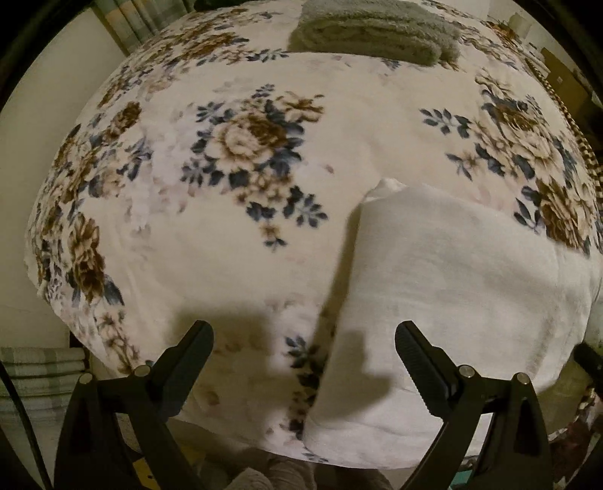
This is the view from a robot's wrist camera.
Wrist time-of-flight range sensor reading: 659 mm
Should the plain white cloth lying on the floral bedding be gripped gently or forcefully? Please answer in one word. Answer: Gently
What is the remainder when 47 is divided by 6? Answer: The remainder is 5.
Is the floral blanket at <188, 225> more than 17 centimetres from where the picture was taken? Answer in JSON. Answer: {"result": true}
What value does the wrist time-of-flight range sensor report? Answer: 659 mm
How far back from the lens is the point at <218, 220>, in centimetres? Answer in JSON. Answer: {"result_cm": 21}
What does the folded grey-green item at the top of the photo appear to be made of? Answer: It appears to be made of a soft, fluffy fabric.
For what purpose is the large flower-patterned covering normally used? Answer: It is normally used to cover a bed.
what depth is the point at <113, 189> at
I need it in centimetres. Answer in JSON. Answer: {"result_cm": 25}
